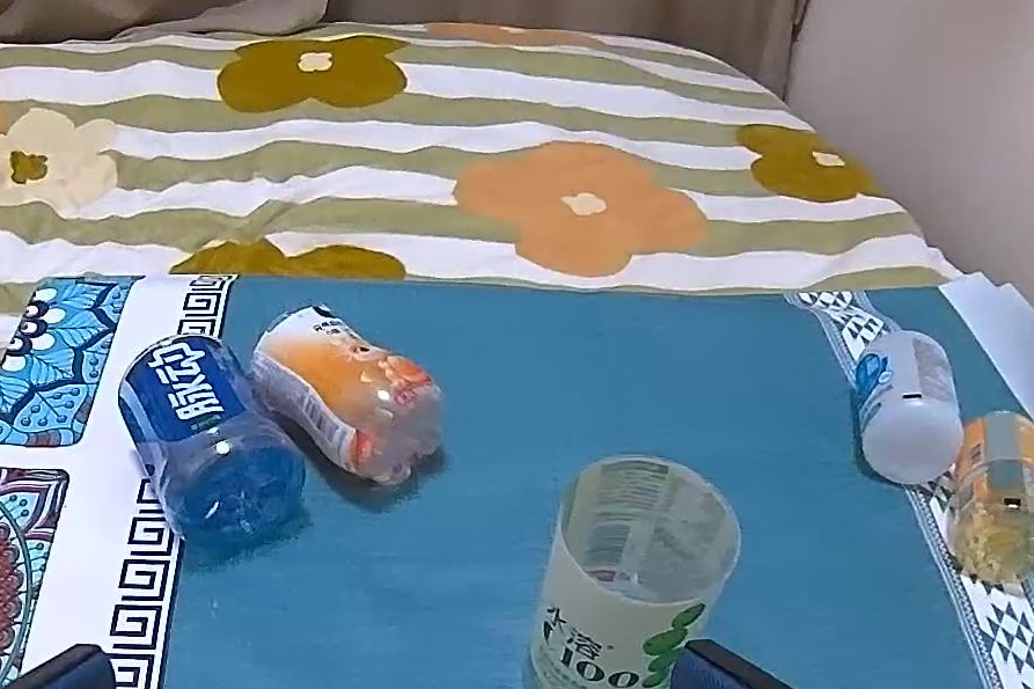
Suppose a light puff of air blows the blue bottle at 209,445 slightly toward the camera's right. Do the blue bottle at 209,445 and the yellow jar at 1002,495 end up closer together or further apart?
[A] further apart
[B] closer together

B

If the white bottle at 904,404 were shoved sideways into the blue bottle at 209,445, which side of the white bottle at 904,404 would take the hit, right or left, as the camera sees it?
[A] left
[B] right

A

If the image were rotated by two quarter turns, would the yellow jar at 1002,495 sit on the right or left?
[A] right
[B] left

B

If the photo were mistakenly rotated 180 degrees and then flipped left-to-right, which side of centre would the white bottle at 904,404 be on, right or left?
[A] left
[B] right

B

